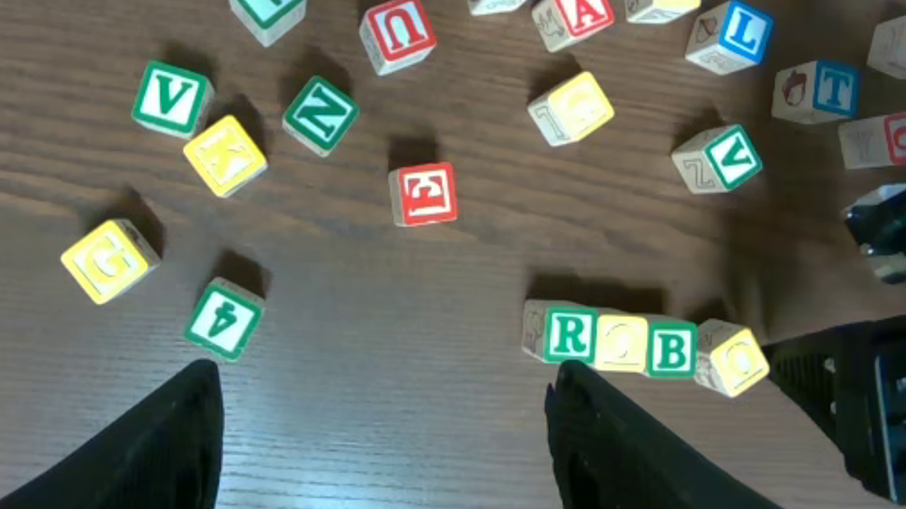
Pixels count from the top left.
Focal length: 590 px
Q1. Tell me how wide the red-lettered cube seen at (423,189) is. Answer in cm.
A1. about 3.3 cm

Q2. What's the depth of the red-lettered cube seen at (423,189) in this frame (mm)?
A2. about 305 mm

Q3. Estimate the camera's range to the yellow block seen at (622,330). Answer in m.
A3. about 0.319 m

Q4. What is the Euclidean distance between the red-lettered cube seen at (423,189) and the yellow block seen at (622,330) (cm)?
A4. about 13.5 cm

